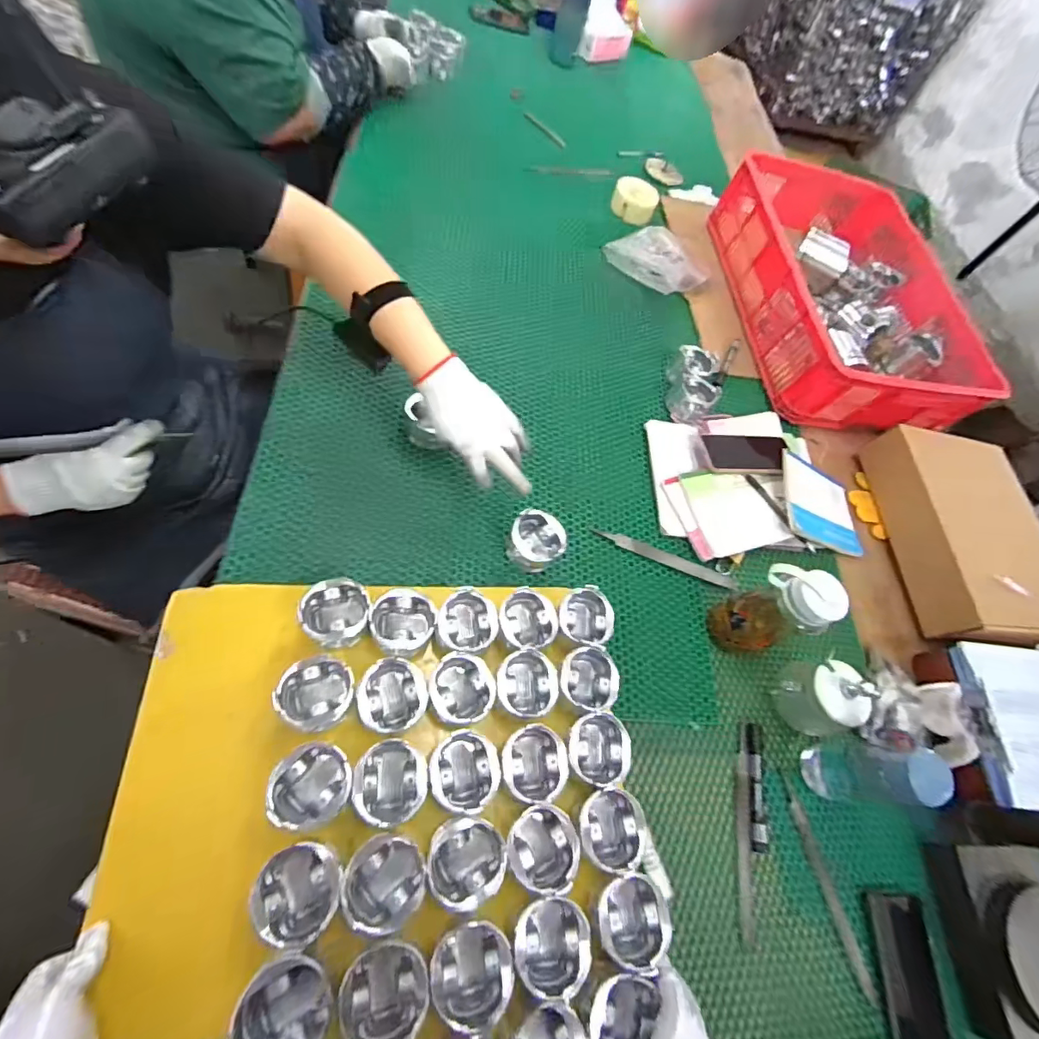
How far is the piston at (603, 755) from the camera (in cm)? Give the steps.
Edge pixels: (599, 712), (599, 788)
Real span ≈ 8.3 cm
Apparent span = 788 - 712 = 76 px
Focal length ≈ 480 px
Depth = focal length * real span / apparent span = 480 * 8.3 / 76 = 52.4 cm
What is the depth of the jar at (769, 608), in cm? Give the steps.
Edge pixels: (707, 630), (842, 583)
Real span ≈ 18.1 cm
Apparent span = sqrt((842 - 707)^2 + (630 - 583)^2) = 143 px
Depth = focal length * real span / apparent span = 480 * 18.1 / 143 = 60.8 cm
